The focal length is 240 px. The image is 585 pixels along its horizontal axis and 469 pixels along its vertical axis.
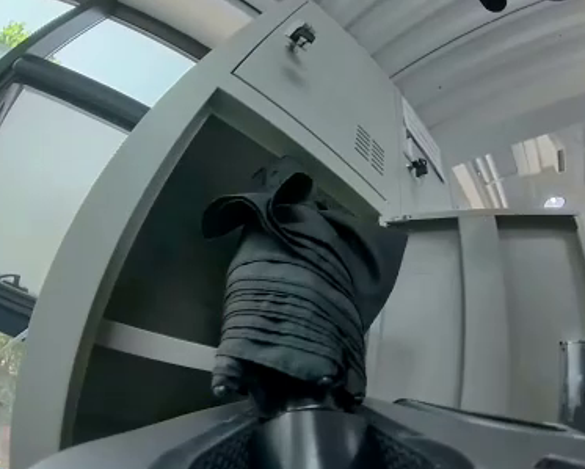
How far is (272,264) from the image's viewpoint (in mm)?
98

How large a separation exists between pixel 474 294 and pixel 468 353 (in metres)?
0.062

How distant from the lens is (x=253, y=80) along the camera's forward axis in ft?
0.777

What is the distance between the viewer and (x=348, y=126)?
32.7 centimetres

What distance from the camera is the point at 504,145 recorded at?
1230 millimetres

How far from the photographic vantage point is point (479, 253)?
0.713 ft

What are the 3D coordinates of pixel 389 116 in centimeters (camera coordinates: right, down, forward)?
(19.0, -24.3, 44.8)

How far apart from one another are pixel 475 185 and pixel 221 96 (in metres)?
5.348

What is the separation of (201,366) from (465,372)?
0.240 metres

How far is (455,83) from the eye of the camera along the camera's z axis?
4.215ft

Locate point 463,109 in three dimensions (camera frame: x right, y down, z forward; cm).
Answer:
(116.0, -93.5, 139.5)

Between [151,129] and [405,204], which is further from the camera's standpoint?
[405,204]

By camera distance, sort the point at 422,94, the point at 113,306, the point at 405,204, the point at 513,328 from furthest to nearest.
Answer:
the point at 422,94 > the point at 405,204 > the point at 513,328 > the point at 113,306

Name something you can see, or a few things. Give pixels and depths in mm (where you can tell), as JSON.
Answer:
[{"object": "handle", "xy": [301, 36]}, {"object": "bunched canopy", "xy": [297, 298], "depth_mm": 90}]

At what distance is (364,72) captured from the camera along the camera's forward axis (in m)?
0.446

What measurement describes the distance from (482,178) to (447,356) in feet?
17.151

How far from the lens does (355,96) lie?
0.374 m
